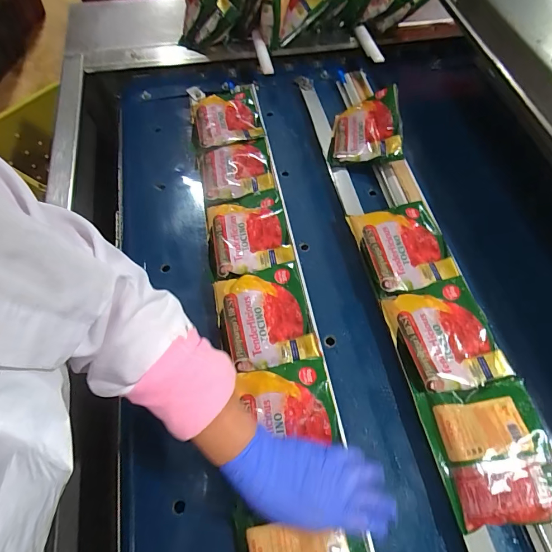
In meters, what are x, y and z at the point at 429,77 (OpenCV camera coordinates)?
(0.358, -0.464, 0.875)

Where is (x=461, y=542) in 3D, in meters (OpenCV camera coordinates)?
(0.202, 0.290, 0.408)

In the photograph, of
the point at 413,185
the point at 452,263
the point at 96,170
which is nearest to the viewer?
the point at 452,263

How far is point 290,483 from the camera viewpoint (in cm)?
34.7

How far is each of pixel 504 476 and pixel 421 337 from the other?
17.3 centimetres

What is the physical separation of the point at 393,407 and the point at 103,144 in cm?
86.4

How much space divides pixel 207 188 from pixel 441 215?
1.331ft

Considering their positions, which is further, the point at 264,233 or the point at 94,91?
the point at 94,91

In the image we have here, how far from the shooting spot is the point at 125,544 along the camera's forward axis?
1.435 ft

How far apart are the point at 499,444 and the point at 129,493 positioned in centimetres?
44.6

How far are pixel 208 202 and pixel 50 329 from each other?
398mm

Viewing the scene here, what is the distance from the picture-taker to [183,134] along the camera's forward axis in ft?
2.353

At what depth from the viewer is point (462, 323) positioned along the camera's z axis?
0.502 metres

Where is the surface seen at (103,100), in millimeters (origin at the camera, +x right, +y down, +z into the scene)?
(-383, -389, 828)

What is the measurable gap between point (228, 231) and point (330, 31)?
0.564 m

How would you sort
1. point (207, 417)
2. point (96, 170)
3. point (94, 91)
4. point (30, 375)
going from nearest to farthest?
point (30, 375)
point (207, 417)
point (94, 91)
point (96, 170)

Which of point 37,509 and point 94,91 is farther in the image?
point 94,91

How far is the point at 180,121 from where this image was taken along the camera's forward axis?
28.27 inches

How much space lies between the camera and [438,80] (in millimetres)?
878

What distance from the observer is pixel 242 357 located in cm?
49.1

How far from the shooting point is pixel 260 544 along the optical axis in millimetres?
388

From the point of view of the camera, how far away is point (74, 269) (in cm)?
24.7

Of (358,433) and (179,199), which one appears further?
(179,199)
